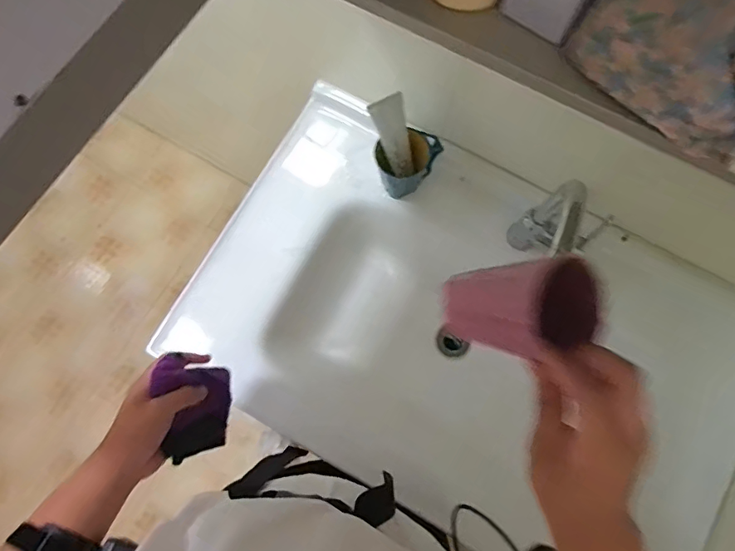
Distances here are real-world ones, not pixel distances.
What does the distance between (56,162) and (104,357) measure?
4.637ft

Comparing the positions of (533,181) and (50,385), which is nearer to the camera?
(533,181)

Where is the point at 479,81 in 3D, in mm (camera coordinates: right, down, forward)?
(164, -286, 732)

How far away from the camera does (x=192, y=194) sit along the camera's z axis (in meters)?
1.63

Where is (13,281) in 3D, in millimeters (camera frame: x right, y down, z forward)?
(-1126, 20, 1555)

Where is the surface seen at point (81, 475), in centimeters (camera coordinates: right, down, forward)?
(-26.4, 18.5, 44.7)

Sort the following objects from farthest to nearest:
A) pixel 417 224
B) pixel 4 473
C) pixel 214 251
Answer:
pixel 4 473 > pixel 417 224 > pixel 214 251

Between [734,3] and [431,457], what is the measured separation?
2.380 ft

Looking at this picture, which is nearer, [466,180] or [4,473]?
[466,180]

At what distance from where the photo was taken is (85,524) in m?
0.45

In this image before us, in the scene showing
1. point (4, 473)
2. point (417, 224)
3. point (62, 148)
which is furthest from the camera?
point (4, 473)

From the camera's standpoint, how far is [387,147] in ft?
2.29

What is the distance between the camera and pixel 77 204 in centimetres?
157.2

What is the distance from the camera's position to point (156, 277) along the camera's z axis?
1.64m

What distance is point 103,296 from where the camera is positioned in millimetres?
1603

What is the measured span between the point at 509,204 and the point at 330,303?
1.112 feet

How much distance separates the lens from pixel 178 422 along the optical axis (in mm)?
510

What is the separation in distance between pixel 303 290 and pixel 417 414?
300 millimetres

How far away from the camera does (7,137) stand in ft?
0.99

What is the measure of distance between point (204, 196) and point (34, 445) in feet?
3.09

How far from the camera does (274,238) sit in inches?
31.09

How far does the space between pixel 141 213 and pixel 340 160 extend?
1.07m

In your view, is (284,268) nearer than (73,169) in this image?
Yes
